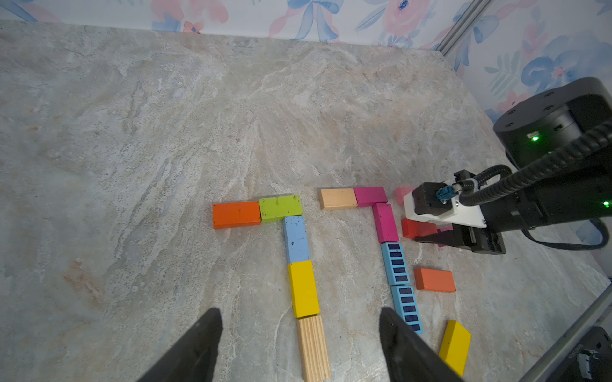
- gripper aperture needed for the orange block at (x=232, y=215)? Round it.
- About 0.03 m across.
- How long is the orange block at (x=232, y=215), measured along its longest visible side? Round it.
- I'd say 0.06 m.
- How far from the camera would you say the green block at (x=279, y=207) is? Round it.
- The depth is 0.31 m.
- When you look at this picture and think about how far things are from the camera, which would you say is nearer, the lined wood block at (x=313, y=346) or the yellow block at (x=457, y=337)?
- Going with the lined wood block.
